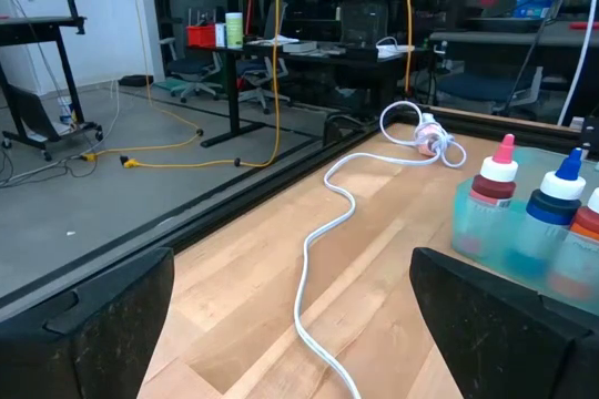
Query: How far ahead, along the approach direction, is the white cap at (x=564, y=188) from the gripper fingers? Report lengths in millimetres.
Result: 184 mm
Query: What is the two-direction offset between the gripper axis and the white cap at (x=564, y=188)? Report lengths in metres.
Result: right by 0.238 m, down by 0.033 m
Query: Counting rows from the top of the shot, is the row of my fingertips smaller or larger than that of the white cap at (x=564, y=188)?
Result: larger
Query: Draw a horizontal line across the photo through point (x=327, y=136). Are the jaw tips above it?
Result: no
